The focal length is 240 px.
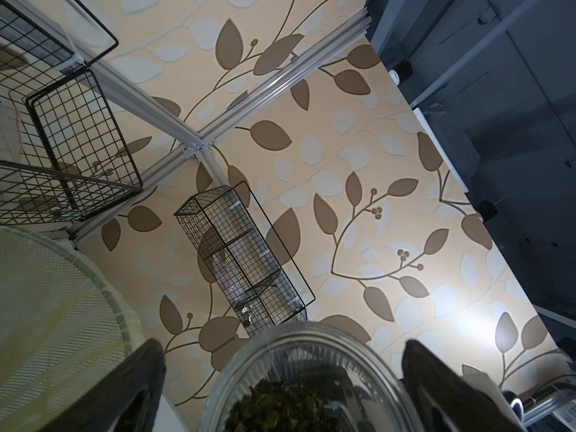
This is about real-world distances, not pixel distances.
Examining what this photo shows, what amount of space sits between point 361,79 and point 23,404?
0.83 metres

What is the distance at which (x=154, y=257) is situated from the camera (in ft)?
2.21

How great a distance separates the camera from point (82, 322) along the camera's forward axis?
284 mm

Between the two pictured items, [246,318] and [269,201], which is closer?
[246,318]

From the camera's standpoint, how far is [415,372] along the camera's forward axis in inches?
3.40

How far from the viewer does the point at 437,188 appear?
25.36 inches

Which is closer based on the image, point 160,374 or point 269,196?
point 160,374

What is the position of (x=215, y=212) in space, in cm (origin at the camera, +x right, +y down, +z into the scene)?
(-19.0, -0.9, 62.8)

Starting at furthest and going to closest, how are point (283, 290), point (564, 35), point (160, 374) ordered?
point (564, 35)
point (283, 290)
point (160, 374)

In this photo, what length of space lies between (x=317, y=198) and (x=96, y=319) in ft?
1.66

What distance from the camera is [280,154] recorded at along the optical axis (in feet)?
2.14

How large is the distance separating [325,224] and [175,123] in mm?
420

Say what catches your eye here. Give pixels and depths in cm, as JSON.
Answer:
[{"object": "jar", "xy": [311, 355], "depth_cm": 9.9}]

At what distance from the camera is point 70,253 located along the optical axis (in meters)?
0.28

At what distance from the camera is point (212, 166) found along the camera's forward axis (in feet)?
2.09

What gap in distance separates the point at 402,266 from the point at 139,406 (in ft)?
2.21

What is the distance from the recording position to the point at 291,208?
0.65 meters

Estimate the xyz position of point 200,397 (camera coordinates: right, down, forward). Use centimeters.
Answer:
(-25.0, 48.1, 67.8)
